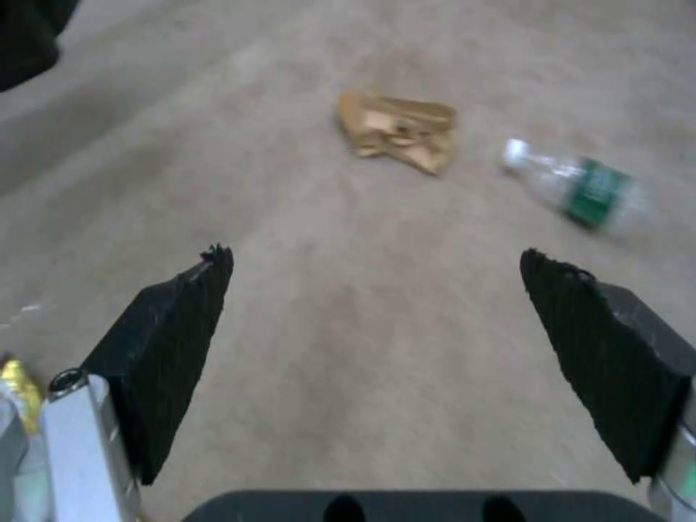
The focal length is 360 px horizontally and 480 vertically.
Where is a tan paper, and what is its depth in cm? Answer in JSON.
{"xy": [398, 131], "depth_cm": 50.8}
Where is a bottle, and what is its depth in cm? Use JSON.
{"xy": [581, 191], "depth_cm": 46.7}
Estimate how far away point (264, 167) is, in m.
0.494
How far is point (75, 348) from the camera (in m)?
0.354
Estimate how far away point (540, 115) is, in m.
0.607
